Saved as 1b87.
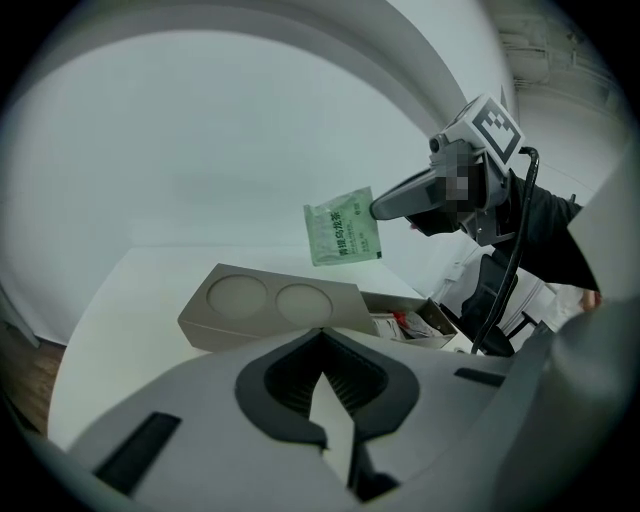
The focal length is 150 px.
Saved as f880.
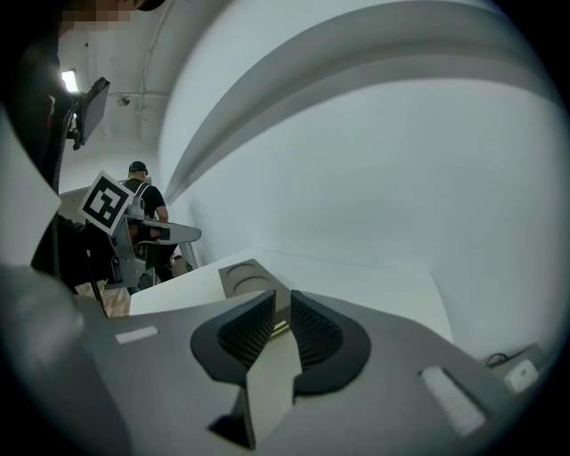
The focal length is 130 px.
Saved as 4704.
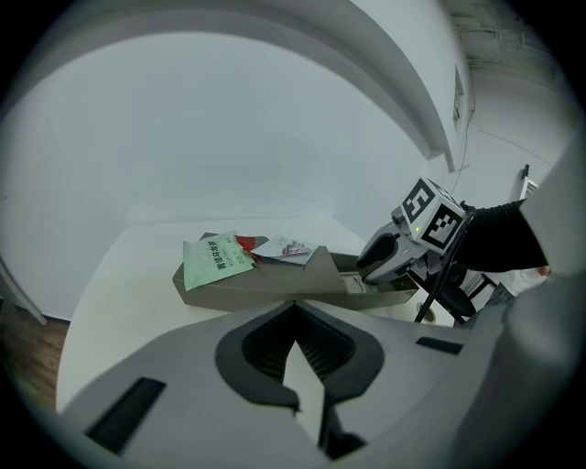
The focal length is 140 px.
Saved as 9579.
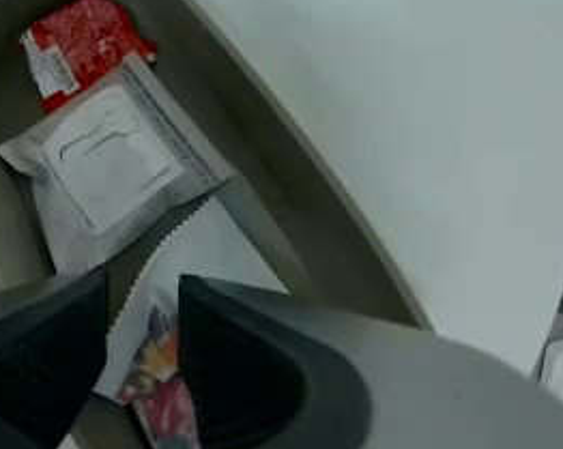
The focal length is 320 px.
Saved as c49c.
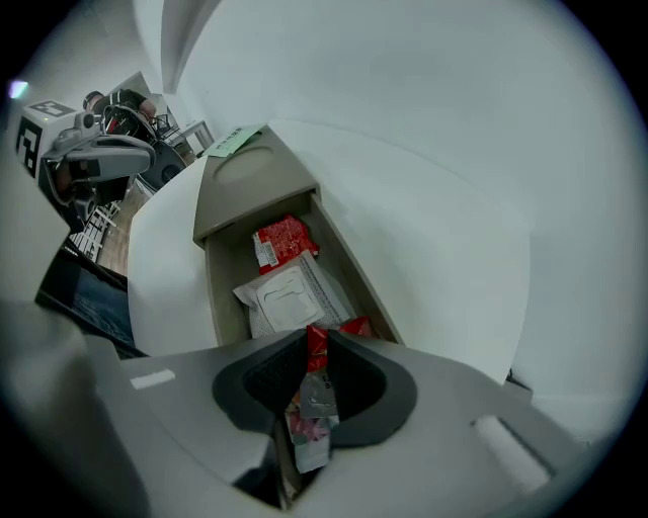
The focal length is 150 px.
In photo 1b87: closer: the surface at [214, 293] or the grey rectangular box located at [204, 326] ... grey rectangular box located at [204, 326]
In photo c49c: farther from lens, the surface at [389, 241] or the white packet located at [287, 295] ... surface at [389, 241]
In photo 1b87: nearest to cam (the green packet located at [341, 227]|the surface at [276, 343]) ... surface at [276, 343]
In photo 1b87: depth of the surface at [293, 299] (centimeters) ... 20
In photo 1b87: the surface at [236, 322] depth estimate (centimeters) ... 14
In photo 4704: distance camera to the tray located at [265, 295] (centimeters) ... 17
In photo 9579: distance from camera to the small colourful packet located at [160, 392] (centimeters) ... 12
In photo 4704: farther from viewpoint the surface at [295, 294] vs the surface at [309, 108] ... surface at [309, 108]
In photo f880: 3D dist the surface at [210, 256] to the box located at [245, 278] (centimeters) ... 123
